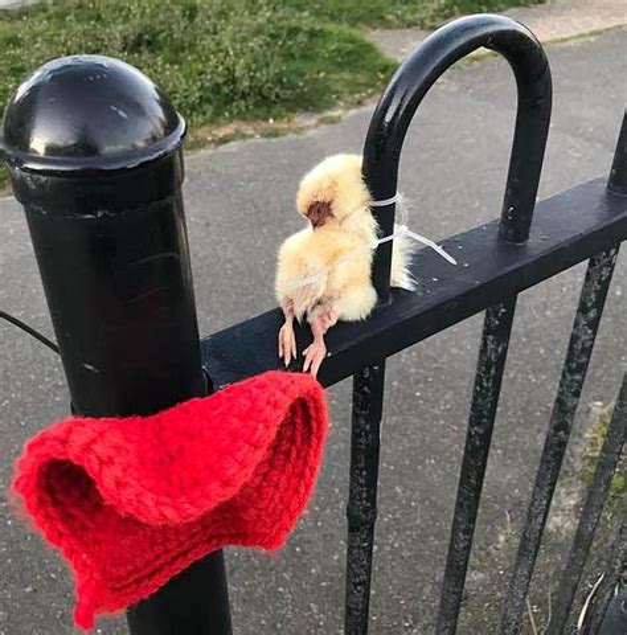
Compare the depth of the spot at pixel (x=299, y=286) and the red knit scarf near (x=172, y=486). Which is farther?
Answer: The spot at pixel (x=299, y=286) is more distant.
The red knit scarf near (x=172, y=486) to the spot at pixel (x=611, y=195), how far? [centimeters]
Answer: Estimated: 43.3cm.
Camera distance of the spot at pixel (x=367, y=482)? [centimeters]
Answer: Looks like 91.8cm.
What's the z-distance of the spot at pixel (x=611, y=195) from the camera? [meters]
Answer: Its depth is about 0.964m.
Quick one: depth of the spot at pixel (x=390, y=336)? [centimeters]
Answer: 84.2cm from the camera.
